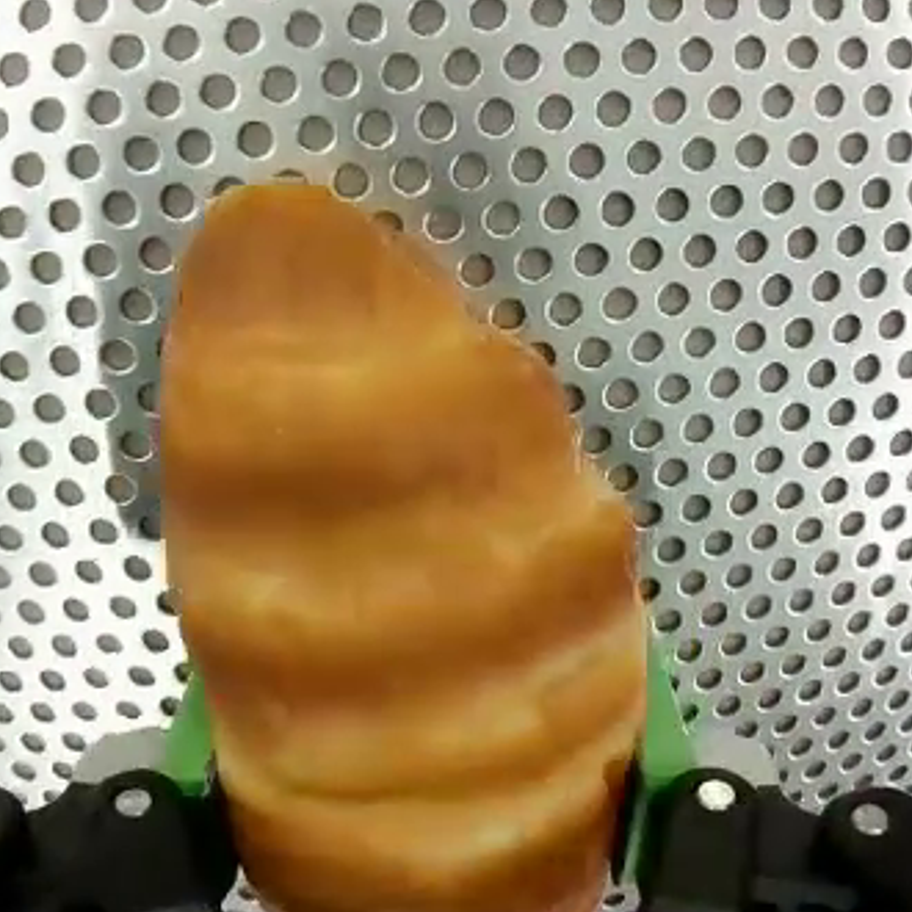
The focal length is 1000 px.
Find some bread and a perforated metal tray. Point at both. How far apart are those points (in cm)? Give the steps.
Bread: at (404, 554), depth ~ 10.1 cm
Perforated metal tray: at (822, 64), depth ~ 13.1 cm
Offset across the image ~ 8.6 cm
Depth offset = 13.1 - 10.1 = 3.0 cm
Straight-line distance = sqrt(offset across the image**2 + depth offset**2) = sqrt(8.6**2 + 3.0**2) = 9.1 cm
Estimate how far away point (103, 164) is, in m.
0.129
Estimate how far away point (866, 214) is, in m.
0.139
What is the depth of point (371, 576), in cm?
10.1
